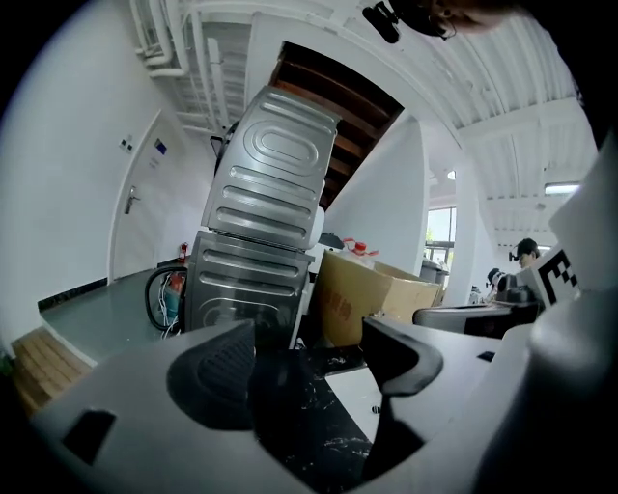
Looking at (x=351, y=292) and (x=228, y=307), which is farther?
(x=351, y=292)

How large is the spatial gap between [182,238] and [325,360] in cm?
410.6

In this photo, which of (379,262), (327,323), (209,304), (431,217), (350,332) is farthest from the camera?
(431,217)

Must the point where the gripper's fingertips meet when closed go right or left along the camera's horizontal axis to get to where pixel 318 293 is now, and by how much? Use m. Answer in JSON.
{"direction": "right", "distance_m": 0.048}

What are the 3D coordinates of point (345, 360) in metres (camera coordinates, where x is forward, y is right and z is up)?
(0.398, 0.115, -0.368)

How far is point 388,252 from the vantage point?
116.4 centimetres

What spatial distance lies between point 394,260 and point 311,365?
1034mm

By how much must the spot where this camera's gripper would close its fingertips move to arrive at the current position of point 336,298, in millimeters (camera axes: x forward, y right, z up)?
(626, 132, -216)

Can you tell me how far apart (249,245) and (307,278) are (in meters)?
0.326

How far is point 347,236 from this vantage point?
1.807 metres

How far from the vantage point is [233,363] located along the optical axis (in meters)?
0.078

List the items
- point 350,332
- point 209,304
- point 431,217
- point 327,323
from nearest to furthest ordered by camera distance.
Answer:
point 209,304 < point 350,332 < point 327,323 < point 431,217

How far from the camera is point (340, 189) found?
1912 millimetres

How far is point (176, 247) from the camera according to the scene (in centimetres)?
277.3

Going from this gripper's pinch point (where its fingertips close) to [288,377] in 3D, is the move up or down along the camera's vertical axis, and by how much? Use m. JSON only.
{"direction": "down", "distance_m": 0.278}

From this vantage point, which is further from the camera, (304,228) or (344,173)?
(344,173)

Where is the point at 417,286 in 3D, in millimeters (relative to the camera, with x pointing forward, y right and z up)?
(558, 485, -174)

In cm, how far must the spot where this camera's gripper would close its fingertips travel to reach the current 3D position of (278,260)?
52.6

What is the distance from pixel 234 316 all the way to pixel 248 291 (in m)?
0.136

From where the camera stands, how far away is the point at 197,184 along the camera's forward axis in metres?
2.858

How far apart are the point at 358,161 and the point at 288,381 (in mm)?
1987

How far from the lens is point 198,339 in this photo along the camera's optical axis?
0.216ft

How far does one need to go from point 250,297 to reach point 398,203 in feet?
4.379

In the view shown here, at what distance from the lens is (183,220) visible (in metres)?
2.833

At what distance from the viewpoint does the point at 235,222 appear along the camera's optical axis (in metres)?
0.544

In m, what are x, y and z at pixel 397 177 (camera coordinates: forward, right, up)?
(1.198, 0.840, 0.679)

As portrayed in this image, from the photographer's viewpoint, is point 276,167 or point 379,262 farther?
point 379,262
